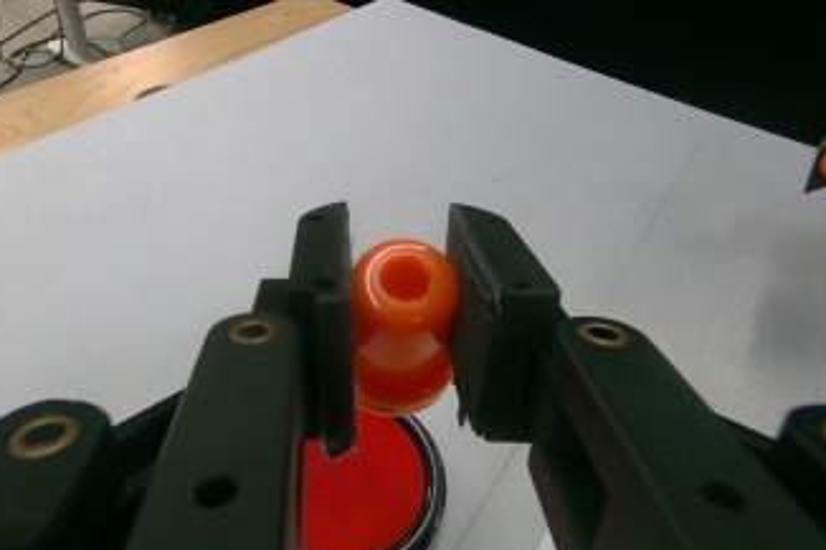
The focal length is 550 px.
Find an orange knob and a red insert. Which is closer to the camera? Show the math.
Orange knob: at (406, 290), depth ≈ 10.1 cm
Red insert: at (366, 487), depth ≈ 17.4 cm
Depths: 10.1 < 17.4
Closer: orange knob
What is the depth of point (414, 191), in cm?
30.5
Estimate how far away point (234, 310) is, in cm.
23.4
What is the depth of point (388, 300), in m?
0.097
